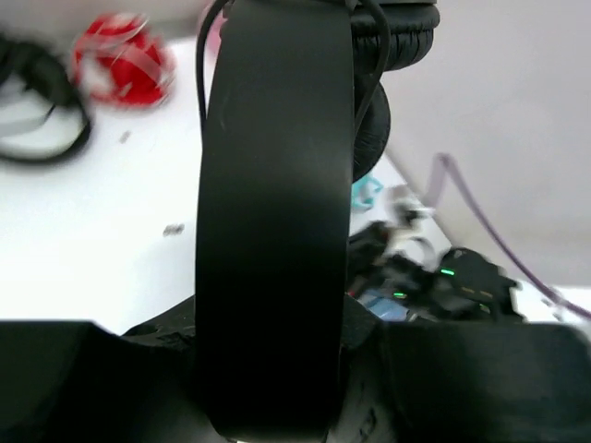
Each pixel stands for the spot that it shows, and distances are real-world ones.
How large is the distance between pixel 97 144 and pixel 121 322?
268 mm

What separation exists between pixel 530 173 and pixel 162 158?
693mm

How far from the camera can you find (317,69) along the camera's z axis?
0.06 m

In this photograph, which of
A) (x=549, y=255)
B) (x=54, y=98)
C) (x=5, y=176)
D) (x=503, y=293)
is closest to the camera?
(x=503, y=293)

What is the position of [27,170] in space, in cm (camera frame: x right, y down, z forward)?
(-35.9, -7.3, 48.0)

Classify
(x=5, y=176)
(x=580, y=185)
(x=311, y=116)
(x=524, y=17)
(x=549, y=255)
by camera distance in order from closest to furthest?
(x=311, y=116)
(x=5, y=176)
(x=524, y=17)
(x=580, y=185)
(x=549, y=255)

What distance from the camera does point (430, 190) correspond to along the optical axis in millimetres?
875

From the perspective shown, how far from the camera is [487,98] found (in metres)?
0.70

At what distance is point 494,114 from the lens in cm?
70.4

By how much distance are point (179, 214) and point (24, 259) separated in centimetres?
20.6

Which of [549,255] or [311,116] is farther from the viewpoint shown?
[549,255]

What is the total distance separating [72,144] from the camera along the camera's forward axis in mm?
498

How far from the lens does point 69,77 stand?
0.51 metres

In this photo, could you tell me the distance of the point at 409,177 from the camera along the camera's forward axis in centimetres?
89.6

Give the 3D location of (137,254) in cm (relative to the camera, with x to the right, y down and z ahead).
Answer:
(-22.5, 4.2, 51.3)

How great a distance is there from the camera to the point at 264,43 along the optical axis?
0.07 metres

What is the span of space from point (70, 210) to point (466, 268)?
0.51m

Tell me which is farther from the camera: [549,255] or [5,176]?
[549,255]

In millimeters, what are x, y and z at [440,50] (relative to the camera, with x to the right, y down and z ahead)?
(286, -346, 713)

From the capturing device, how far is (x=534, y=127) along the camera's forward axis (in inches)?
26.35

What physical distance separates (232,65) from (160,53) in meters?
0.62

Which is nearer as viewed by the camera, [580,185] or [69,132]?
[69,132]

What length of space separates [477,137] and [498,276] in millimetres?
443
